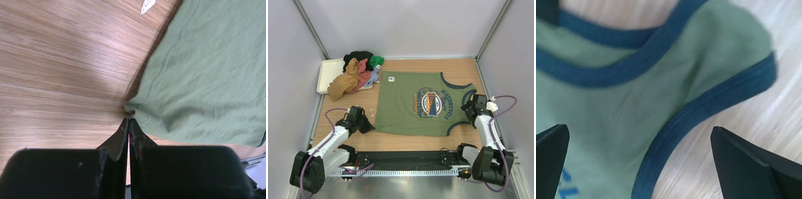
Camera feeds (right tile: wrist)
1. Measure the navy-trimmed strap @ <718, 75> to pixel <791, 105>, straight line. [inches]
2.2 in
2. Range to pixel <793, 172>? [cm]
8.1 cm
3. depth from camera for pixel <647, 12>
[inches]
6.8 in
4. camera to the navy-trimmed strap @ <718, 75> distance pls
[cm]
17.5 cm
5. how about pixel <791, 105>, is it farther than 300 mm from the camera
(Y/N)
N
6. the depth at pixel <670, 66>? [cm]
18.1 cm
